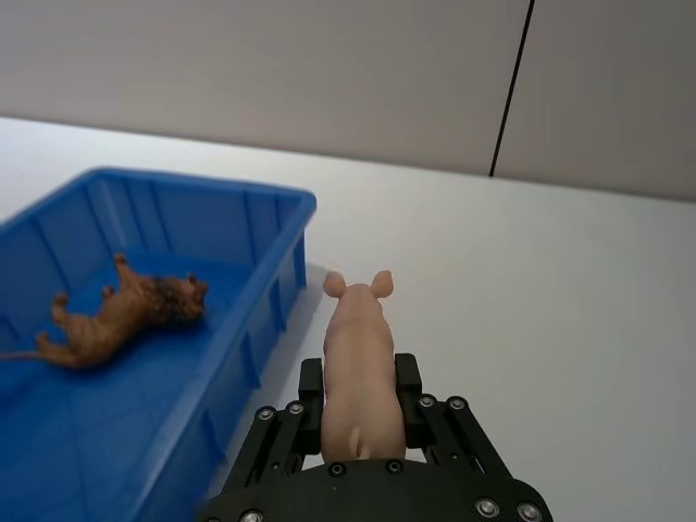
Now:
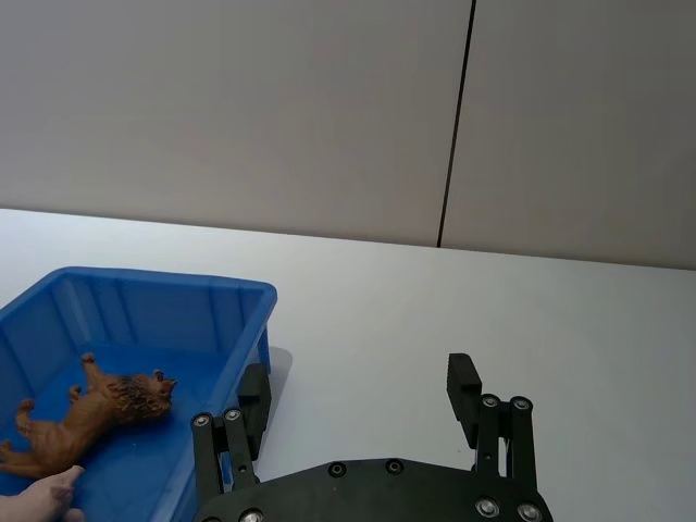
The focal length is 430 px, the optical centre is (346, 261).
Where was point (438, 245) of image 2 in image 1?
[491, 174]
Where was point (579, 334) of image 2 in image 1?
[643, 272]
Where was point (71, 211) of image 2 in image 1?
[110, 127]
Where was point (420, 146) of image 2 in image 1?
[479, 59]
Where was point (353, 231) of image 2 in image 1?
[398, 156]
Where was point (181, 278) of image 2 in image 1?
[216, 183]
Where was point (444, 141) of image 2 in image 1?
[507, 54]
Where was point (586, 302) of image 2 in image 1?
[654, 240]
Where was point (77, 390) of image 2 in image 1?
[111, 289]
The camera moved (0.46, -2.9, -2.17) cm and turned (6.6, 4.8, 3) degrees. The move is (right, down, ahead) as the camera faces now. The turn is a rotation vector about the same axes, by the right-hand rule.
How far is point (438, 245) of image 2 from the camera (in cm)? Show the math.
Match in image 1: (491, 174)
Lens distortion: small
Without the rotation = (491, 174) rotated by (-6.6, -4.8, -3) degrees = (447, 220)
Parallax in y = 220 - 245 = -25 px
Pixels from centre = 220 - 261 = -41 px
Depth = (focal length * move down - pixels from centre * move ahead) / parallax = (430 * (-2.9) - (-41) * (-2.17)) / (-25) = (-1247 - 88.97) / (-25) = -1335.97 / (-25) = 53.4 cm
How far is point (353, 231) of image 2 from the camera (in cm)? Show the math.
Match in image 1: (398, 156)
Lens distortion: small
Without the rotation = (398, 156) rotated by (-6.6, -4.8, -3) degrees = (357, 206)
Parallax in y = 206 - 231 = -25 px
Pixels from centre = 206 - 261 = -55 px
Depth = (focal length * move down - pixels from centre * move ahead) / parallax = (430 * (-2.9) - (-55) * (-2.17)) / (-25) = (-1247 - 119.35) / (-25) = -1366.35 / (-25) = 54.7 cm
